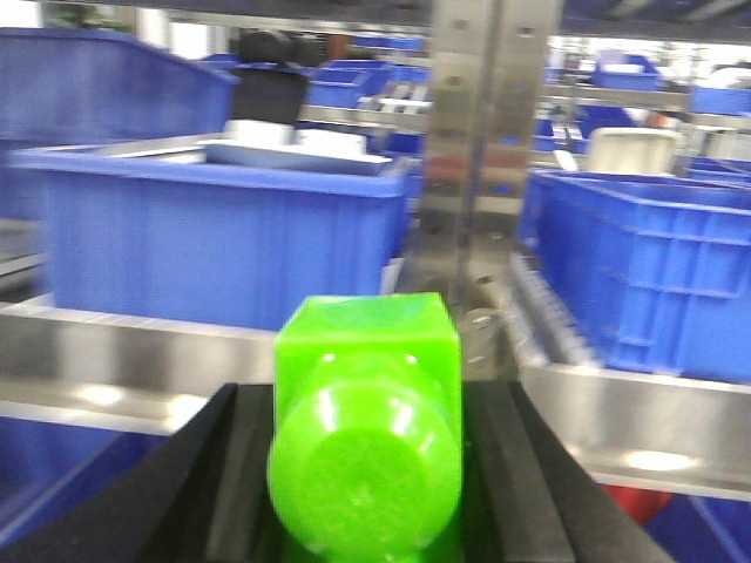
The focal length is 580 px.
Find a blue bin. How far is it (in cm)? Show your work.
Location: (204, 243)
Edges: (46, 234), (392, 249)
Apparent size = √((392 - 46)² + (249 - 234)²) = 346 px
Physical size ≈ 32.8 cm
Depth = focal length × physical size / apparent size = 580 × 32.8 / 346 = 55.0 cm
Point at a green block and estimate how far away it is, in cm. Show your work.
Location: (366, 456)
Edges: (276, 428), (460, 428)
Apparent size = 460 - 276 = 184 px
Physical size ≈ 2.9 cm
Depth = focal length × physical size / apparent size = 580 × 2.9 / 184 = 9.1 cm
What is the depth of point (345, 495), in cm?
8.6
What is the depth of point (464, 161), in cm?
57.2
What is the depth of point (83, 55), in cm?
83.7
